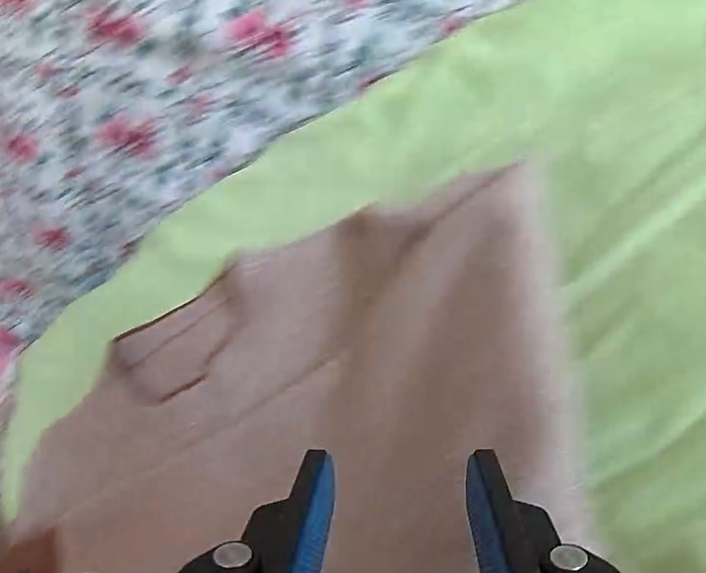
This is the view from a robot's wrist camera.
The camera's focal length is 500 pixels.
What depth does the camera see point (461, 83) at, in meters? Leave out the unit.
0.263

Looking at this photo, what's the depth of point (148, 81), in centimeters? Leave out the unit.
33.3

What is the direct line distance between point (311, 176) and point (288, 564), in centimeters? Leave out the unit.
26.8

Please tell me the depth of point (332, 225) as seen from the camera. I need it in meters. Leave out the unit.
0.287

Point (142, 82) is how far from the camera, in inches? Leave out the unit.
13.1

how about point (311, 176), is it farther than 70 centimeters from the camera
no

